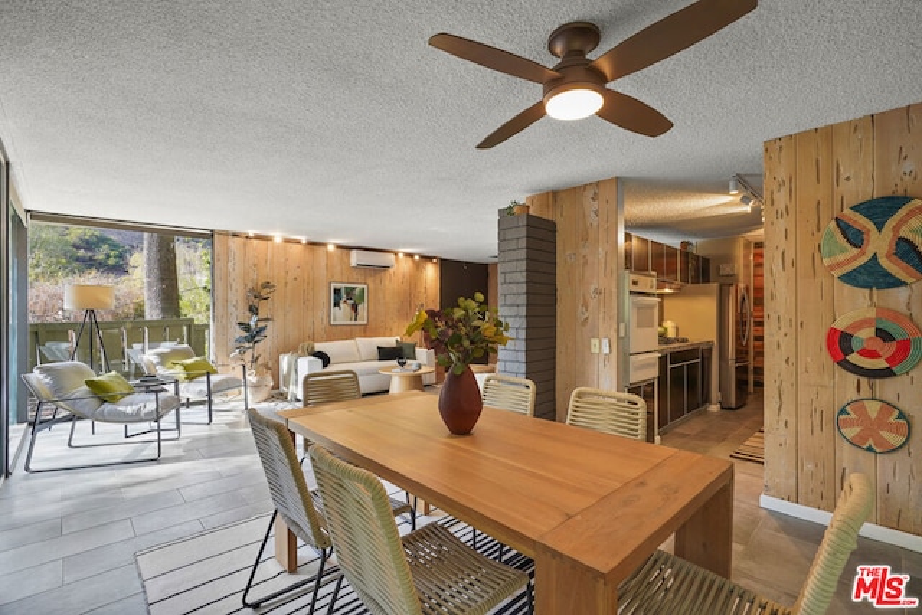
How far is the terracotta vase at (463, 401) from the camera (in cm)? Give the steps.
Opposite edges: (465, 367), (465, 435)
Physical size ≈ 28.8 cm
Size in pixels = 435 - 367 = 68 px
Focal length ≈ 420 px
Depth = focal length * physical size / size in pixels = 420 * 28.8 / 68 = 177.9 cm
